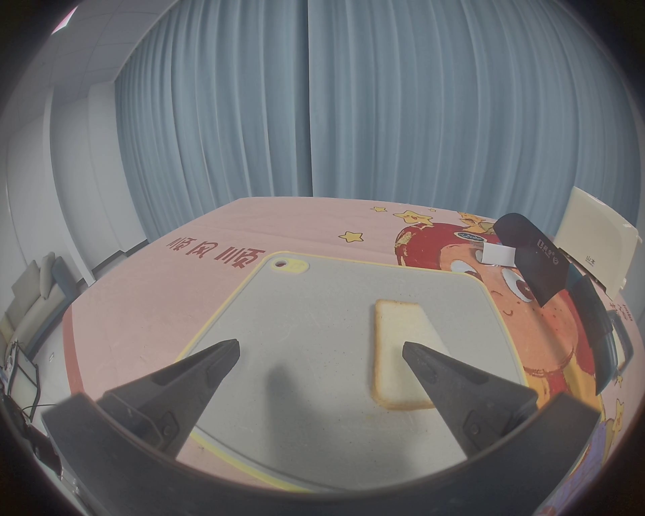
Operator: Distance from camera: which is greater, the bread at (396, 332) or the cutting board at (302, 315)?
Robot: the cutting board
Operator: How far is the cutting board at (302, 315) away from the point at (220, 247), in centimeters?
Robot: 19.0 centimeters
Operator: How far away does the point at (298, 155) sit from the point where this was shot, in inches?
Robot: 33.7 inches
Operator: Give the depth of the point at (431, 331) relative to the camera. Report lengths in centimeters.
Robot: 10.8 centimeters
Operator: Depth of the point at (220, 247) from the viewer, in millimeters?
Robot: 247 millimeters
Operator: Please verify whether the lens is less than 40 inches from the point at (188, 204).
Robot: no
